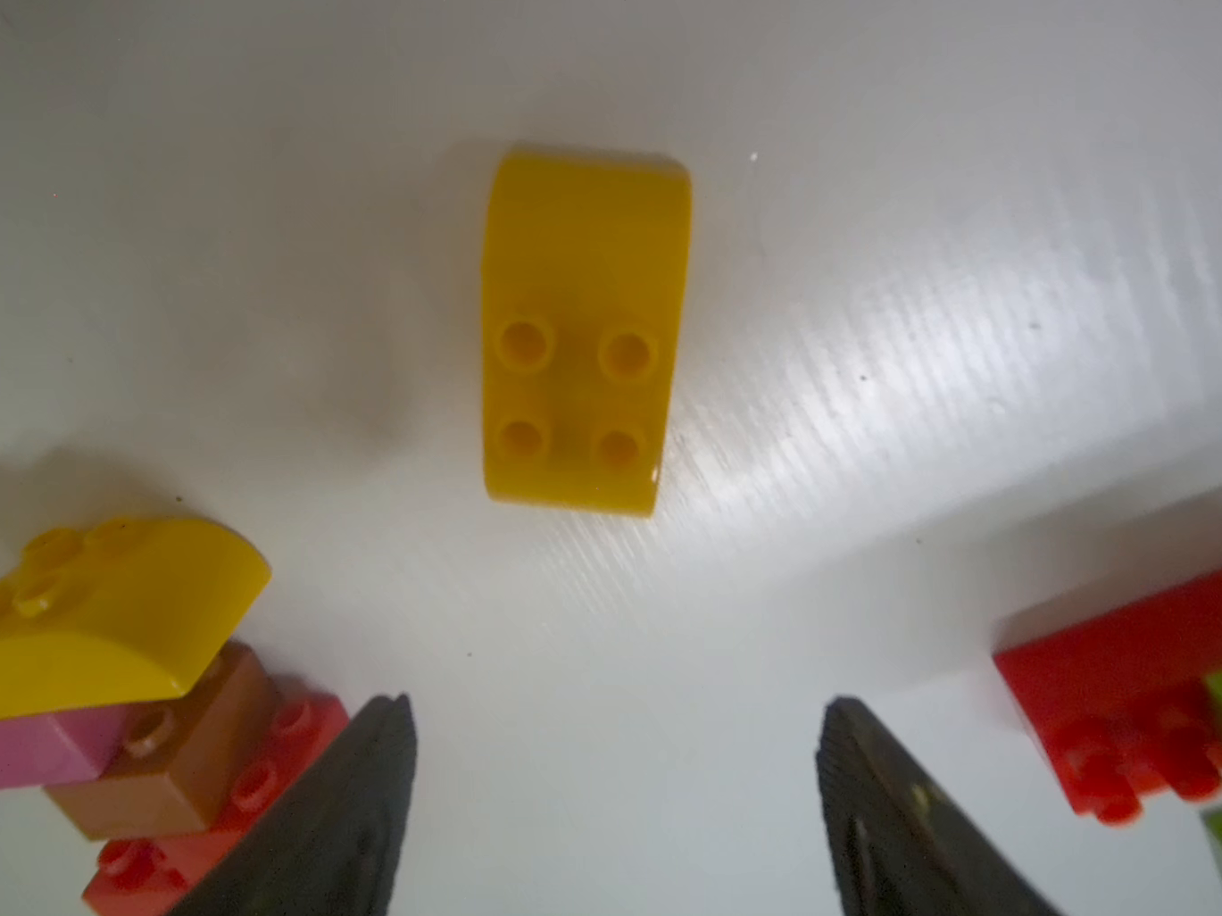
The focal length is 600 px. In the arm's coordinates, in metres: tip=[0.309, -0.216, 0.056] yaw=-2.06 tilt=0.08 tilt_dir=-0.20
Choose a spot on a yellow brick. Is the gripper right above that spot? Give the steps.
Yellow brick: at (586, 328)
Spot straight below the gripper: (621, 553)
Error right in the image ≈ -0.005 m
Error up in the image ≈ 0.055 m
Image right, in the arm's axes = (cos(yaw), sin(yaw)) = (cos(-2.06), sin(-2.06)) = (-0.470, -0.883)
Image up, in the arm's axes = (-sin(yaw), cos(yaw)) = (0.883, -0.470)
Move = error right × image right + error up × image up = -0.005 × (-0.470, -0.883) + 0.055 × (0.883, -0.470) = (0.051, -0.021) m
Goal = tip + move = (0.309, -0.216) + (0.051, -0.021) = (0.360, -0.237) m
Distance to move = √(0.051² + (-0.021)²) = 0.055 m
Lined up (within 0.02 m)? 0.055 ≥ 0.02, so no
